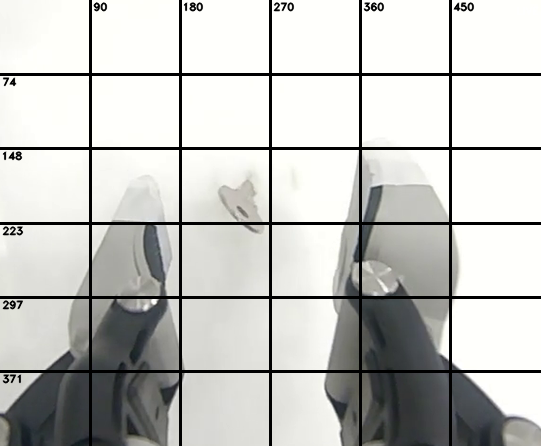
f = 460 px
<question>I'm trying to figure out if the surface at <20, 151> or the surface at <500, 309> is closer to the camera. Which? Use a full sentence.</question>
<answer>Depth-wise, of the surface at <20, 151> and the surface at <500, 309>, the nearer is the surface at <20, 151>.</answer>
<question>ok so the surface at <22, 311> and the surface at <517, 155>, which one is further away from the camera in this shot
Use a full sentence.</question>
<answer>Between the surface at <22, 311> and the surface at <517, 155>, the more distant from the lens is the surface at <517, 155>.</answer>
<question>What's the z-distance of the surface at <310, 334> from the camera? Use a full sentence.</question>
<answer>The distance between the camera and the surface at <310, 334> comes out to 17.7 cm.</answer>
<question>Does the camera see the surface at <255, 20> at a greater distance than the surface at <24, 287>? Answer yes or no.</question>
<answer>Yes</answer>
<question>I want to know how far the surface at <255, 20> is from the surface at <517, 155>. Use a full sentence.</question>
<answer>The distance of the surface at <255, 20> from the surface at <517, 155> is about 14.8 cm.</answer>
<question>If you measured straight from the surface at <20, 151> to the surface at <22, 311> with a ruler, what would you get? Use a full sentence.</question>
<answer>The direct distance between the surface at <20, 151> and the surface at <22, 311> works out to 5.1 cm.</answer>
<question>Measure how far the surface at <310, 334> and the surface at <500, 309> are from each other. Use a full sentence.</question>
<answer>From the surface at <310, 334> to the surface at <500, 309> it is 9.8 cm.</answer>
